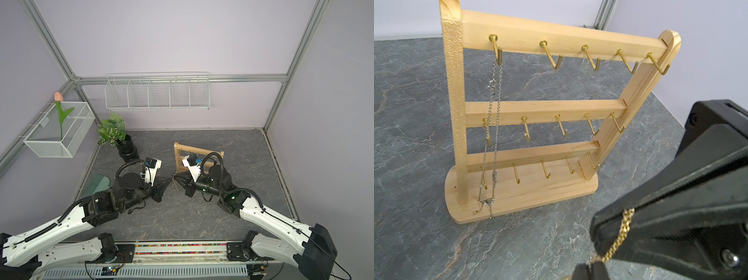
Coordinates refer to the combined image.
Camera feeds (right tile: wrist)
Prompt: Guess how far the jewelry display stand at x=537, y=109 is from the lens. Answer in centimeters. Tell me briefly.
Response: Somewhere near 26.9 cm.

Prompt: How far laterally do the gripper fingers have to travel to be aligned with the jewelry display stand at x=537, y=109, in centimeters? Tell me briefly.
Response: Approximately 5.4 cm left.

